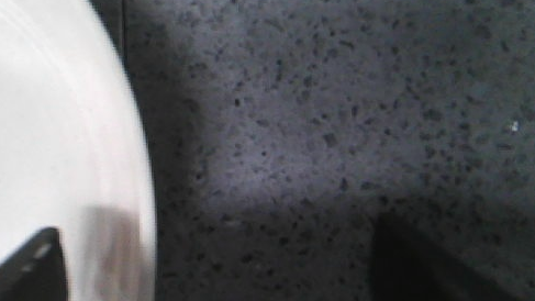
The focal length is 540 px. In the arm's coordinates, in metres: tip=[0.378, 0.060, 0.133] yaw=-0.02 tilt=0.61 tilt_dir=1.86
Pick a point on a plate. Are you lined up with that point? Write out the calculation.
Plate: pixel (3, 126)
Where the gripper would land, going straight down: (242, 258)
Offset right in the picture ≈ -0.062 m
Offset up in the picture ≈ 0.035 m
Picture right, in the arm's axes = (cos(yaw), sin(yaw)) = (cos(-0.02), sin(-0.02)) = (1.000, -0.020)
Picture up, in the arm's axes = (-sin(yaw), cos(yaw)) = (0.020, 1.000)
Move = offset right × picture right + offset up × picture up = -0.062 × (1.000, -0.020) + 0.035 × (0.020, 1.000) = (-0.061, 0.036) m
Target = tip + move = (0.378, 0.060) + (-0.061, 0.036) = (0.317, 0.096) m
Length of the move = √((-0.061)² + 0.036²) = 0.071 m
Lined up (within 0.02 m)? 0.071 ≥ 0.02, so no
